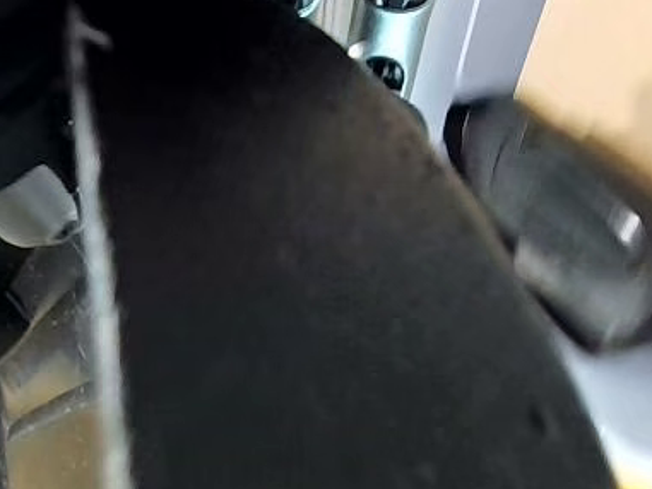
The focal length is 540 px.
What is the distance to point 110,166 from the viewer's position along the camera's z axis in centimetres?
4.9

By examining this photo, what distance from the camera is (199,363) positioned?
0.045m

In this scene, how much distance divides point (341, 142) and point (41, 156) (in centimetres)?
4.7

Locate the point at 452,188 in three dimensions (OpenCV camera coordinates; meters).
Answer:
(0.015, -0.007, 0.070)

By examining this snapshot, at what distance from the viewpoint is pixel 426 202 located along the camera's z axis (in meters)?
0.066

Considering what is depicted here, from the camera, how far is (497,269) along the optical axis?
2.62 inches

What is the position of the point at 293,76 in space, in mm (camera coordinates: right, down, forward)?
(-4, -21, 66)

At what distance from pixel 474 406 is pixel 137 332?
0.033m

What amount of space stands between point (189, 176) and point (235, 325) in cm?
1.6

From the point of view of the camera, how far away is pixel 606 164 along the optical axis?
0.448 metres

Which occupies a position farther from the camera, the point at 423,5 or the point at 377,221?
the point at 423,5

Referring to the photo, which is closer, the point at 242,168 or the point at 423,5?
the point at 242,168

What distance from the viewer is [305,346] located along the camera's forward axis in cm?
5.1

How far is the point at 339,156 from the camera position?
0.063m

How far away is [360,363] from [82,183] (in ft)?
0.104

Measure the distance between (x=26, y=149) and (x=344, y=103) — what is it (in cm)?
4.6

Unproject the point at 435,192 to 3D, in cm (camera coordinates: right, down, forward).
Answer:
(1.3, -0.6, 6.7)

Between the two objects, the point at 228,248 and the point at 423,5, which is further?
the point at 423,5

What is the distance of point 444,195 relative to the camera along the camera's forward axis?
6.8cm

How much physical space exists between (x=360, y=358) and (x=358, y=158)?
0.024 m

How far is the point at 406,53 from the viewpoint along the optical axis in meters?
0.130
